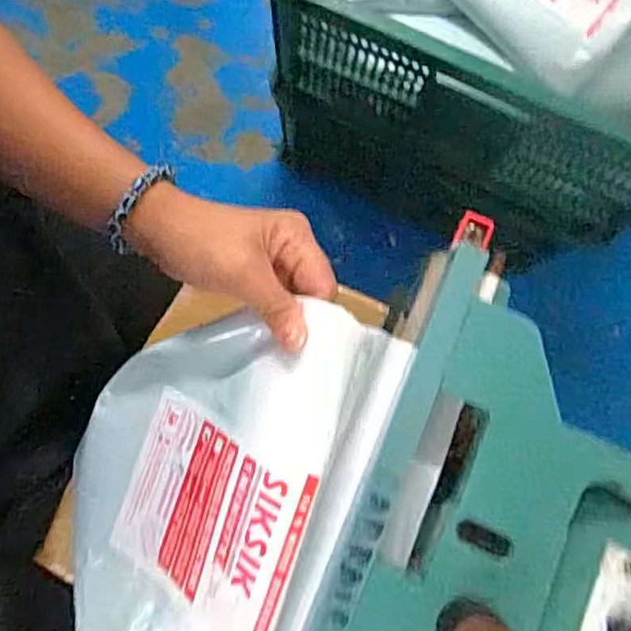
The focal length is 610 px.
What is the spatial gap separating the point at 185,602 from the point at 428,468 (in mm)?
150

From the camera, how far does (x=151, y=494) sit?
15.04 inches

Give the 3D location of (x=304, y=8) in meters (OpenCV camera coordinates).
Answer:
(-0.011, -0.286, 0.527)

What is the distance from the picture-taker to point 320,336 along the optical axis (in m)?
0.324

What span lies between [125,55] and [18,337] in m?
0.873

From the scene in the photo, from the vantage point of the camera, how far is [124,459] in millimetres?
393

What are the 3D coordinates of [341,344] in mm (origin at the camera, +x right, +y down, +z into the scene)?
(12, 11, 319)

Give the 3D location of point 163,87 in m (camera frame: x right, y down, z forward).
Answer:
(-0.297, -0.445, 1.115)

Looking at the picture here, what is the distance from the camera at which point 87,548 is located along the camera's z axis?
40.4 cm

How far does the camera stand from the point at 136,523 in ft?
1.259

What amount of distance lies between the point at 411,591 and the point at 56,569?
281 millimetres

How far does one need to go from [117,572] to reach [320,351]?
0.608ft

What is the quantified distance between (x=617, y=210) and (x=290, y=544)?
1.807 ft

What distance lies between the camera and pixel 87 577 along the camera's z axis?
400 mm

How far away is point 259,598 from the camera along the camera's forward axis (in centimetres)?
31.6

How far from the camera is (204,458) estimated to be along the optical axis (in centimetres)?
36.2

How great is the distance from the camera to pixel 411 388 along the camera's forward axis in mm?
348

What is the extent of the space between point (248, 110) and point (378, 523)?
3.065 feet
